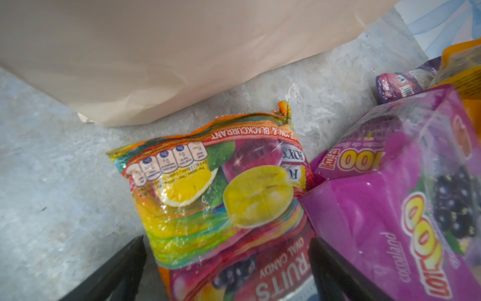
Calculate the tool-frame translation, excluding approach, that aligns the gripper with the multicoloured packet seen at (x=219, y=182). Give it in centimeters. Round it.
Centering the claw on the multicoloured packet seen at (x=219, y=182) means moving it 0 centimetres left and 3 centimetres up.
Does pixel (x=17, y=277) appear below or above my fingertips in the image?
Pixel (x=17, y=277) appears below the fingertips in the image.
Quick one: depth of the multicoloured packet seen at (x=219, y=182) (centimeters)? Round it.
The range from the camera to the multicoloured packet seen at (x=219, y=182) is 9 centimetres.
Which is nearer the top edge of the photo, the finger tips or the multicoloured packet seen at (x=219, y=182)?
The multicoloured packet seen at (x=219, y=182) is nearer the top of the photo than the finger tips.
